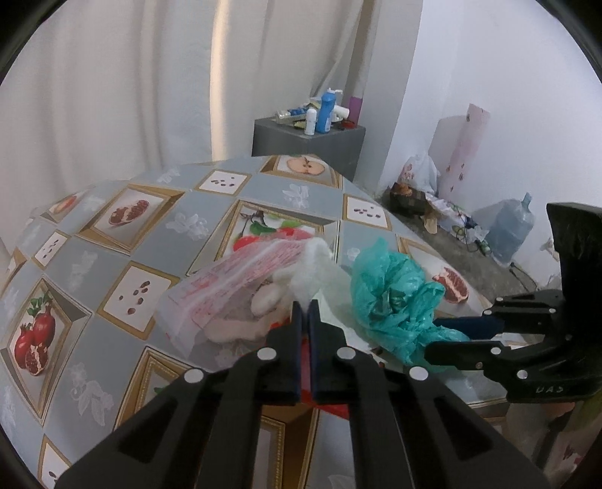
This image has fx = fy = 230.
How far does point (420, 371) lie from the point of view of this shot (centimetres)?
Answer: 6.2 cm
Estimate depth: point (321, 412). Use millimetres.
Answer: 128 mm
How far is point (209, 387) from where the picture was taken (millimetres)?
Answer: 62 mm
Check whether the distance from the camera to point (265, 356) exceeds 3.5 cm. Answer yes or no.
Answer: yes
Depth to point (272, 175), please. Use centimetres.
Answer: 34.2 cm
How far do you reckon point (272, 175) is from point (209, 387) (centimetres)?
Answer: 32.6 cm
